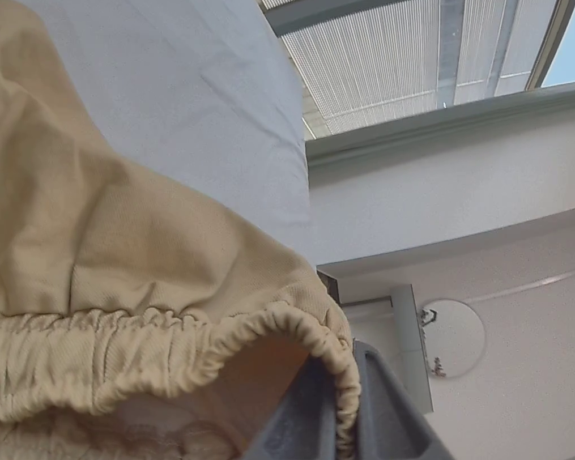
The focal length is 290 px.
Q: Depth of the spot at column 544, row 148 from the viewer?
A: 1.49 m
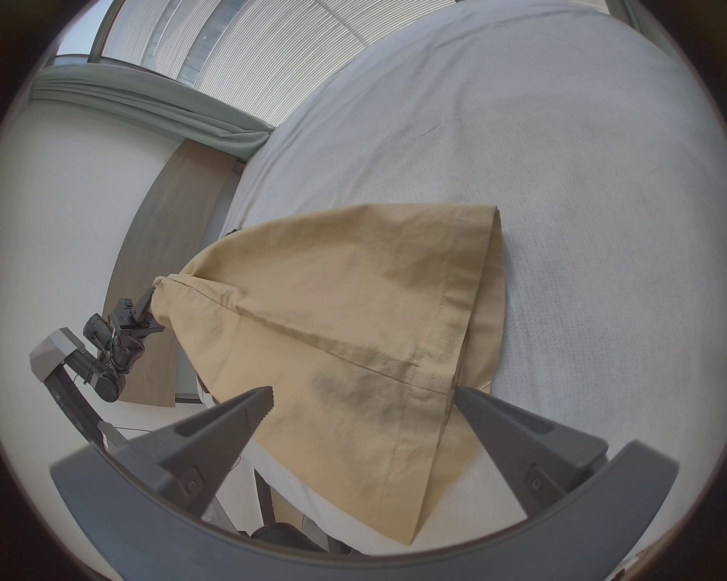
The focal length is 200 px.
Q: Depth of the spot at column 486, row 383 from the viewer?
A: 0.09 m
